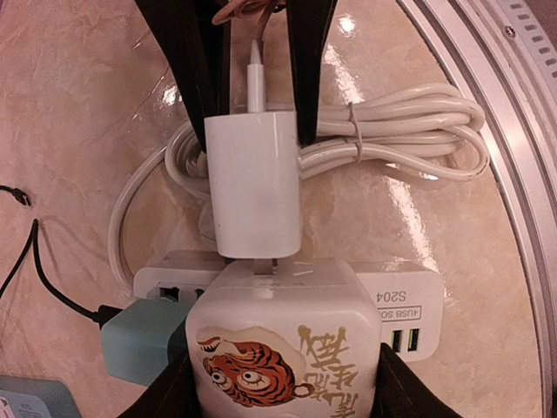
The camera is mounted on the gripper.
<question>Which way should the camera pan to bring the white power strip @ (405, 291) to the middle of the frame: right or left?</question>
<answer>Right</answer>
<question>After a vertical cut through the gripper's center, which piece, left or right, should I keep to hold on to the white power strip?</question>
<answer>Right</answer>
